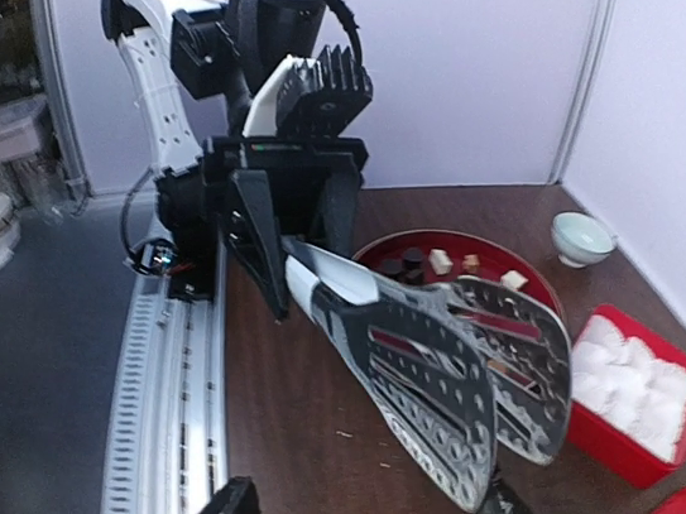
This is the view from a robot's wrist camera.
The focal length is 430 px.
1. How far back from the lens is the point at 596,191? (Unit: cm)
78.9
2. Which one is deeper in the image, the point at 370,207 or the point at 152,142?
point at 370,207
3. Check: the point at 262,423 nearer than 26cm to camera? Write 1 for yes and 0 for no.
0
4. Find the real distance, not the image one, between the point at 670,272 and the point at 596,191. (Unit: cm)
24.9
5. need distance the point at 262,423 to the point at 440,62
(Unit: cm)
65.1
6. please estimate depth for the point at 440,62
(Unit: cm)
70.6
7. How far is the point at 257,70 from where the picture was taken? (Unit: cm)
26.1
